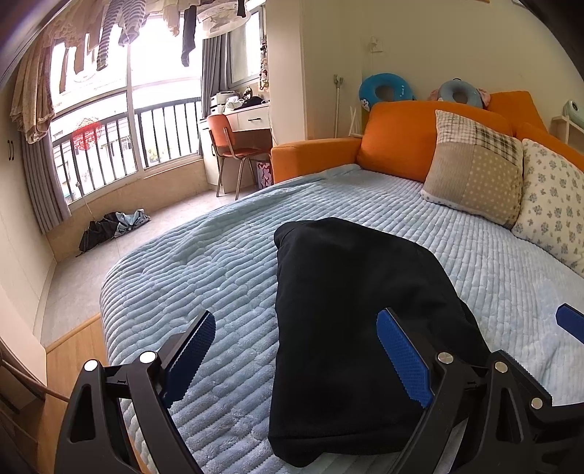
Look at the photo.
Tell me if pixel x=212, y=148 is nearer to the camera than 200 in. Yes
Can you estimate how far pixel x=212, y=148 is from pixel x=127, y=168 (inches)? 36.5 in
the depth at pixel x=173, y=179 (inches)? 76.7 in
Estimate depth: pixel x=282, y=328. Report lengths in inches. 8.1 in
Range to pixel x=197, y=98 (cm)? 188.1 cm
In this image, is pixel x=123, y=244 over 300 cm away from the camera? No
